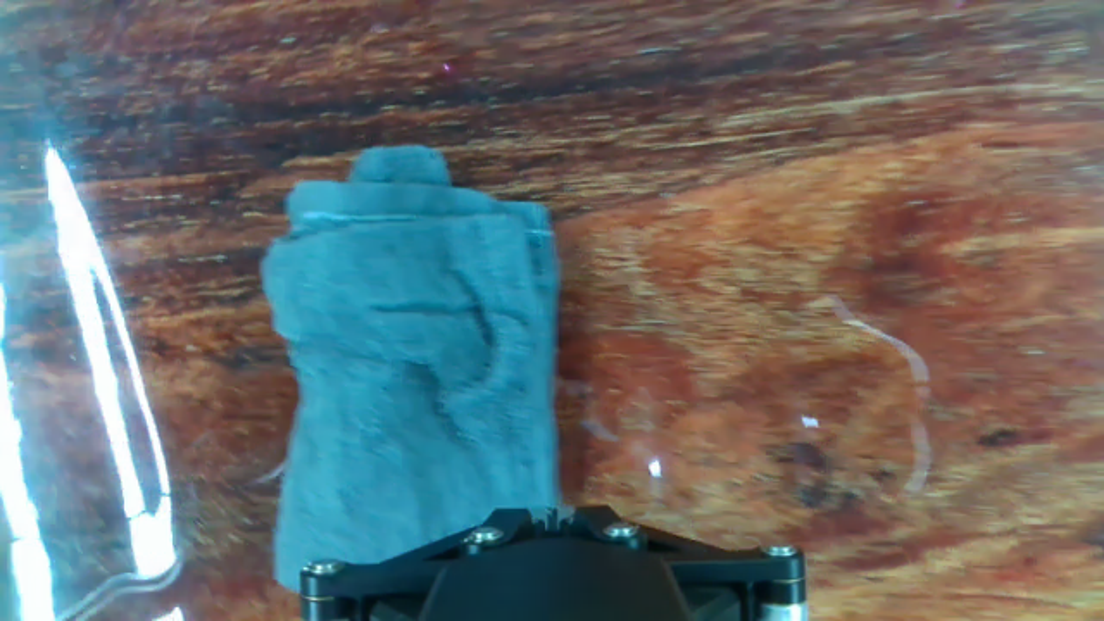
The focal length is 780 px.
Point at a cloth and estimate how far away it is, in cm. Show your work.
Pixel: (411, 266)
Edges: (296, 370), (552, 359)
Size in pixels = sqrt((552 - 296)**2 + (370 - 359)**2) = 256 px
True size ~ 10.6 cm
Depth = focal length * true size / size in pixels = 780 * 10.6 / 256 = 32.3 cm
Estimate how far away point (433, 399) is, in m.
0.32
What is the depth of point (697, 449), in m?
0.37
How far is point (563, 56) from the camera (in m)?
0.35
